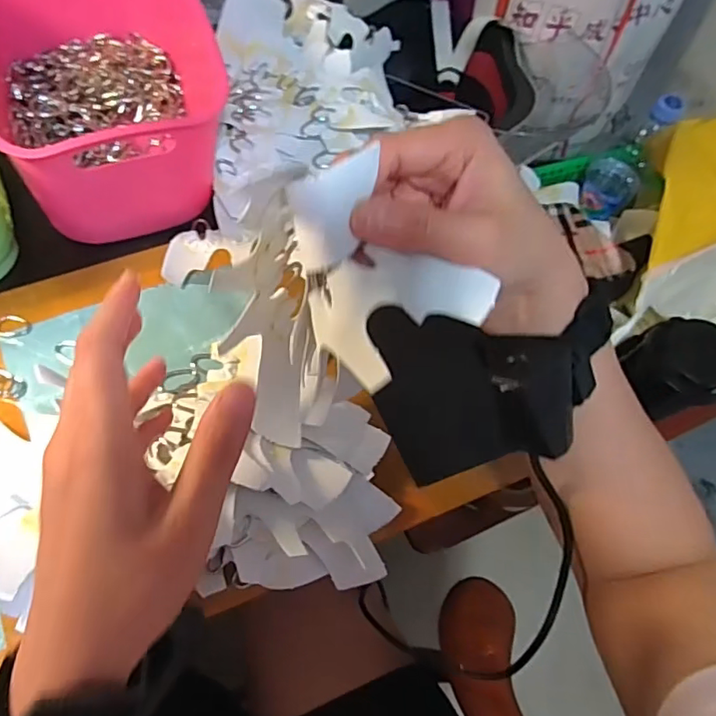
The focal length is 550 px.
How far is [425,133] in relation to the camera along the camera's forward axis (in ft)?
0.81

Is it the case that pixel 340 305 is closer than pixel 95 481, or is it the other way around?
pixel 95 481

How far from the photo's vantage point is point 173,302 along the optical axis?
0.48m

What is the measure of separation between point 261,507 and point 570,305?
215 millimetres

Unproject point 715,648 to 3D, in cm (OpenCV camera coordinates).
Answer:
(17.0, 14.6, 29.4)

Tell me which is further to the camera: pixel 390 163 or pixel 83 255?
pixel 83 255

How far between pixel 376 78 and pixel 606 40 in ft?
0.99

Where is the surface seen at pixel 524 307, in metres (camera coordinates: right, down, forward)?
(0.079, -0.023, 0.305)

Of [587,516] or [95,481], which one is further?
[587,516]

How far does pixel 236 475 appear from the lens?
0.33 m

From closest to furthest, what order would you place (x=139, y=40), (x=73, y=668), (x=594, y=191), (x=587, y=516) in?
(x=73, y=668) → (x=587, y=516) → (x=139, y=40) → (x=594, y=191)

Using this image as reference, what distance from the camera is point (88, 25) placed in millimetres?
551

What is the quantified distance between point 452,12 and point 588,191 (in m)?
0.30

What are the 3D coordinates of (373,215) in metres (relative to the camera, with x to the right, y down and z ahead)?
(0.002, -0.058, 0.243)

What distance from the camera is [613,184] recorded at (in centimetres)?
86.3

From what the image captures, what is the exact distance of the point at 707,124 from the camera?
0.79 m

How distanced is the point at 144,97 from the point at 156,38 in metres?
0.07

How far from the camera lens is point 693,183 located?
0.74 meters

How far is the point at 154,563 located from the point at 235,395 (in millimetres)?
68

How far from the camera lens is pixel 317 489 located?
382 mm

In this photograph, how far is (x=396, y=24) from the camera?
0.81m

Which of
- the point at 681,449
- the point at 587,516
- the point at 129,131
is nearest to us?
the point at 587,516

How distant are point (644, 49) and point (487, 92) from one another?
8.17 inches
